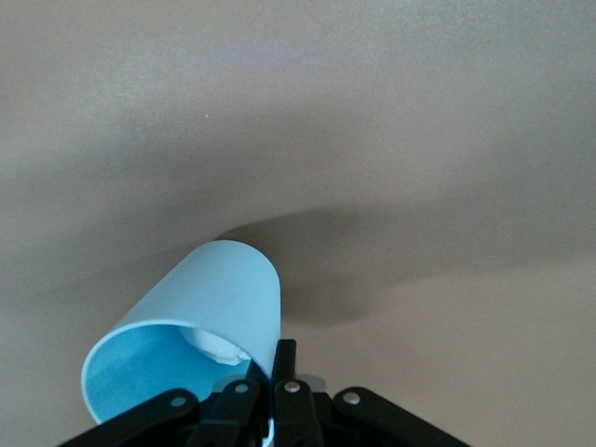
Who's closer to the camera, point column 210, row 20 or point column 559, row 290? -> point column 210, row 20
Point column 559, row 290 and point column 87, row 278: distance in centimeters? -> 27.8
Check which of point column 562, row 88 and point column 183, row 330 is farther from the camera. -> point column 183, row 330
